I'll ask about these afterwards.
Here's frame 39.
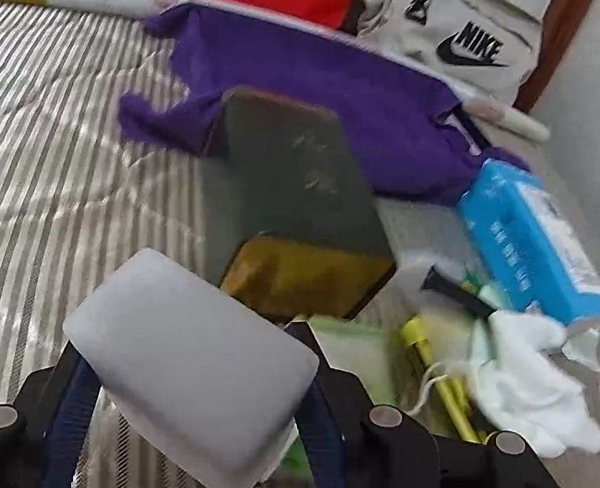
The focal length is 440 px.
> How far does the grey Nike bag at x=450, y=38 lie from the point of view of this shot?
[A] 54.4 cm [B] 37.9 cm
A
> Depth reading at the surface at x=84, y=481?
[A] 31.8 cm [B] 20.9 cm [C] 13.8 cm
C
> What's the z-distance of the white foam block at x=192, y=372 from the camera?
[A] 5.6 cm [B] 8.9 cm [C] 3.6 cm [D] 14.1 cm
B
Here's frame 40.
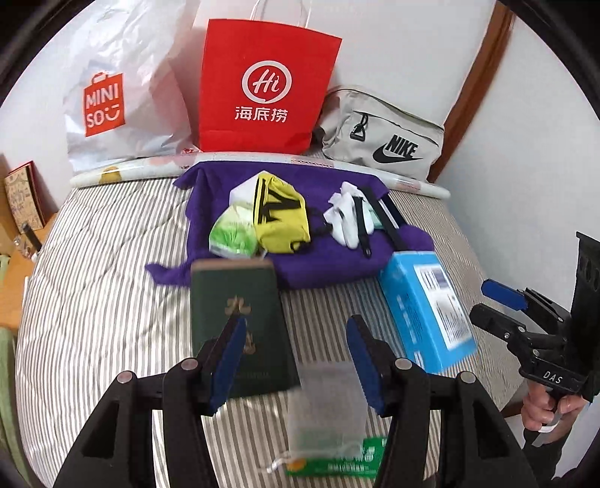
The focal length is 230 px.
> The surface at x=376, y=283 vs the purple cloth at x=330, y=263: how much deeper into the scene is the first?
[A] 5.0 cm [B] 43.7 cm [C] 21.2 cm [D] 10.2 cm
A
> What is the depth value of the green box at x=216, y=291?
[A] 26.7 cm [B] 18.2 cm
B
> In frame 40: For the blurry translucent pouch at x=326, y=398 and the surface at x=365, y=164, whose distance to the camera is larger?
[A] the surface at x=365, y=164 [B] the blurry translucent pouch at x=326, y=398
A
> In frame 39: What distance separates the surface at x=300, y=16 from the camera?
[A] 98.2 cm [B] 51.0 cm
B
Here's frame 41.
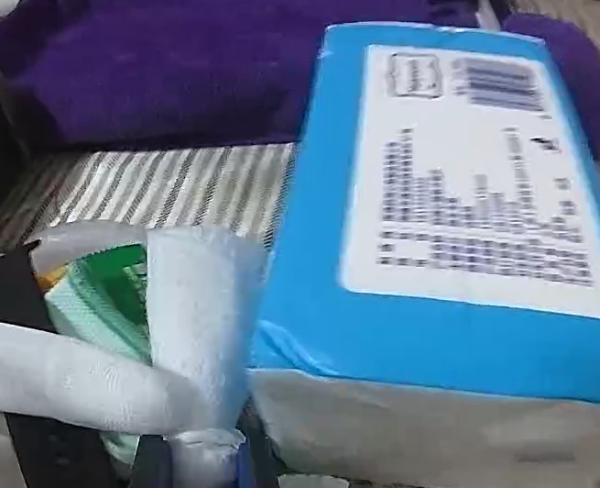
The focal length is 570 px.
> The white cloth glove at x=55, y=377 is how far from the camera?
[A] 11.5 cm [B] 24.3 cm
A
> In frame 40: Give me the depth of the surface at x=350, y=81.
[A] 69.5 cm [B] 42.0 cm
B
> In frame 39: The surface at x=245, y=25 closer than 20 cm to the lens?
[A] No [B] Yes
A
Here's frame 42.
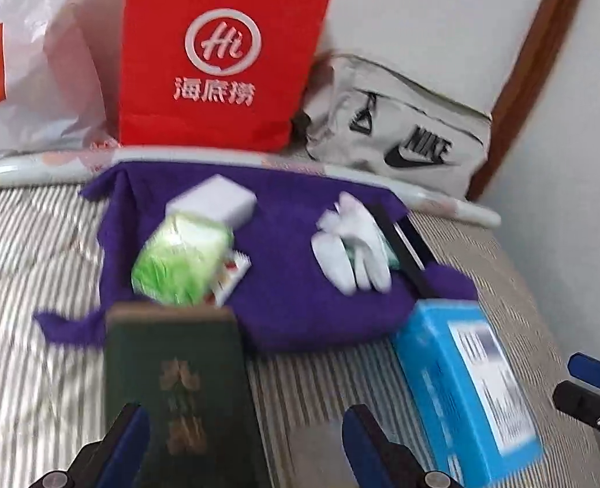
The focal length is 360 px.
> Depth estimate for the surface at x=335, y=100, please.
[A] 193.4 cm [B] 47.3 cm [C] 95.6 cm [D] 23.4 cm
B
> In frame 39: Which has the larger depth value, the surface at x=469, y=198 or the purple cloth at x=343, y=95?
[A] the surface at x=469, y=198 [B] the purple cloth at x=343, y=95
B
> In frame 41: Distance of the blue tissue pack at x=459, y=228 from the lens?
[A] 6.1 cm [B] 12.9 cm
B
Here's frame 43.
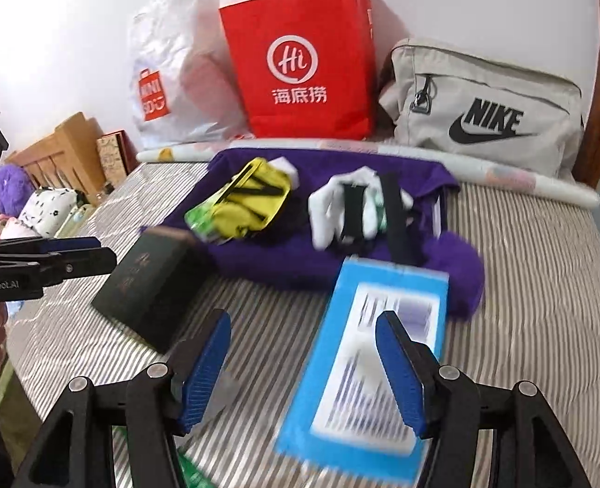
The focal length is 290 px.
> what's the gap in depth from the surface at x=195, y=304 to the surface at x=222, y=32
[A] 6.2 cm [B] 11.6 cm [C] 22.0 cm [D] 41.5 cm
B
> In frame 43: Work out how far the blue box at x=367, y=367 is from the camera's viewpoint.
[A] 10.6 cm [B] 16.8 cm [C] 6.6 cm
B
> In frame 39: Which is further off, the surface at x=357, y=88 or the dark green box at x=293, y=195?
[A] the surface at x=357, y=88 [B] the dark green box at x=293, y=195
A
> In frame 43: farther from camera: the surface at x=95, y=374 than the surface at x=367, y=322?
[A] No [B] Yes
B
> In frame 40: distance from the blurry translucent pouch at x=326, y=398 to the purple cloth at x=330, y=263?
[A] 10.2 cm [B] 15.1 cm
B
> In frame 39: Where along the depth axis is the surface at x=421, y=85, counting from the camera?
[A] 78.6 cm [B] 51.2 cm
B
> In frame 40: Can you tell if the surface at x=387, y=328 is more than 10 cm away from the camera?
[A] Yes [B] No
A
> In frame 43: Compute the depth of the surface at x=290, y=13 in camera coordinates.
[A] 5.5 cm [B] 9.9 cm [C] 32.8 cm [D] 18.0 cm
C
